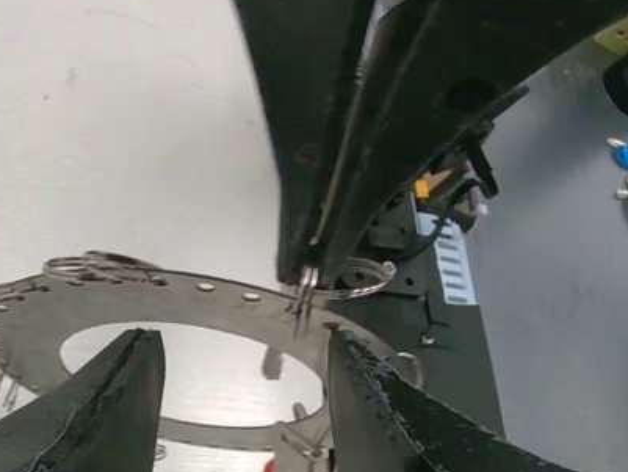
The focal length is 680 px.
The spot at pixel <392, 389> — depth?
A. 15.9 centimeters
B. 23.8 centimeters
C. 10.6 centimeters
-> C. 10.6 centimeters
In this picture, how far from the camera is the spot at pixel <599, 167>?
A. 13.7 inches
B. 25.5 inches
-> B. 25.5 inches
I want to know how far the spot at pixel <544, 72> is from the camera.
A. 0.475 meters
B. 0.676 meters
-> B. 0.676 meters
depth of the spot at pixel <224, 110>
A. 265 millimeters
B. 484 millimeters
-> B. 484 millimeters
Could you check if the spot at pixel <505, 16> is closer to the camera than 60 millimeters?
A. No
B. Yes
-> A. No
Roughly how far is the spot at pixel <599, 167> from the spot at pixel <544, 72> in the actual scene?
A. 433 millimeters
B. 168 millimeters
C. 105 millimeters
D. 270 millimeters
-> C. 105 millimeters
